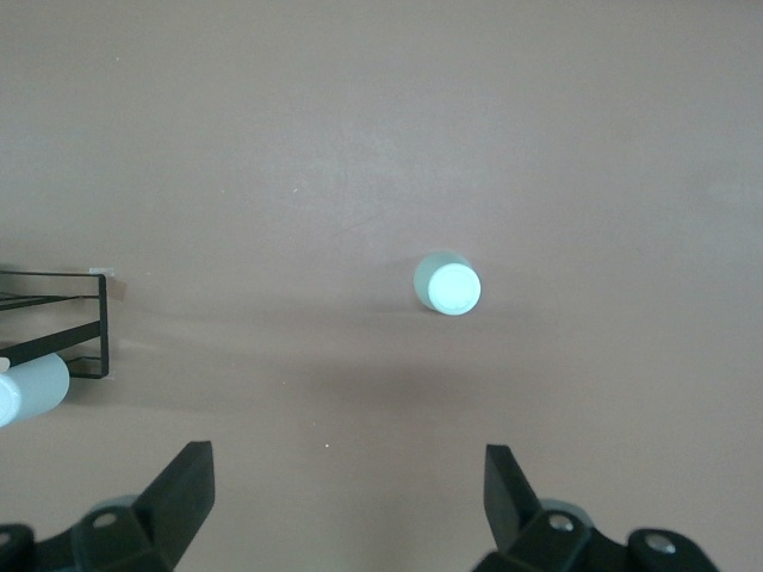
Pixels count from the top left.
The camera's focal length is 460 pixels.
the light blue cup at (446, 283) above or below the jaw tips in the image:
above
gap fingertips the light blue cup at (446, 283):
34.1 centimetres
